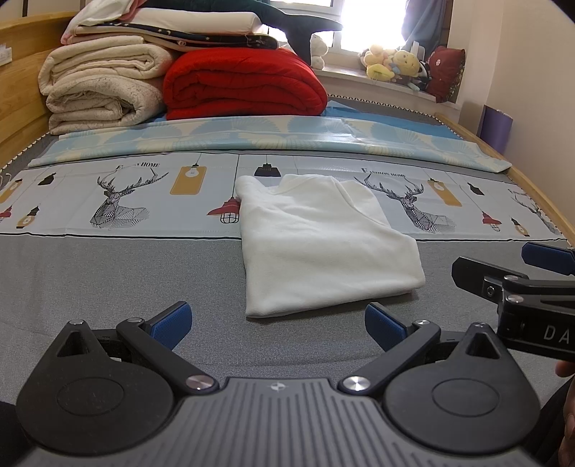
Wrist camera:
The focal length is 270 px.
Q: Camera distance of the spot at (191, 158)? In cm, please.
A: about 59.8 centimetres
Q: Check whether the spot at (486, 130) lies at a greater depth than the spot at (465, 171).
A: yes
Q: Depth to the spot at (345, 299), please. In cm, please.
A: about 30.5 centimetres
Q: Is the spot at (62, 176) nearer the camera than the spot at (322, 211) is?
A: no
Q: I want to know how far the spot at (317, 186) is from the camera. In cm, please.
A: about 44.5 centimetres
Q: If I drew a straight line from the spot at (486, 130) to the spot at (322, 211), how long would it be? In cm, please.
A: about 136.7 centimetres
